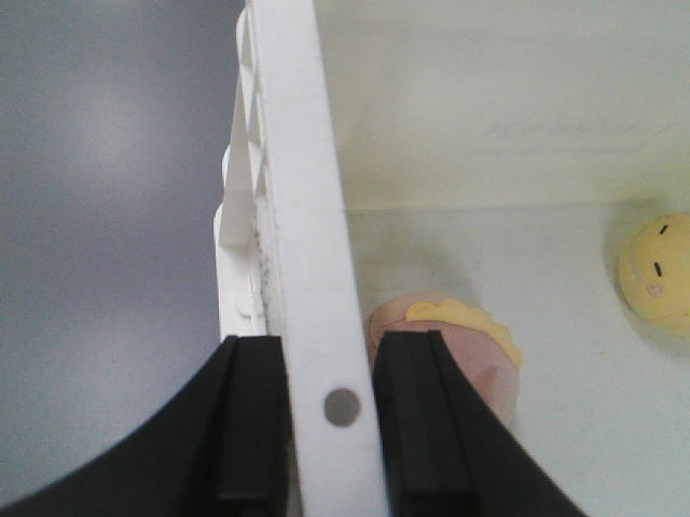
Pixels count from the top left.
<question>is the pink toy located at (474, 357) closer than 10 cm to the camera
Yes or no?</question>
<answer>No</answer>
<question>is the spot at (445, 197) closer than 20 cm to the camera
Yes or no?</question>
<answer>No</answer>
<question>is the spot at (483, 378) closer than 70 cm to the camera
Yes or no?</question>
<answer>Yes</answer>
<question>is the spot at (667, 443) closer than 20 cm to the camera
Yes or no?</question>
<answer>No</answer>
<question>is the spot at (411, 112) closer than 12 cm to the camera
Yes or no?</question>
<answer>No</answer>
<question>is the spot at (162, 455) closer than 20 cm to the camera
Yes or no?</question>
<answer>Yes</answer>
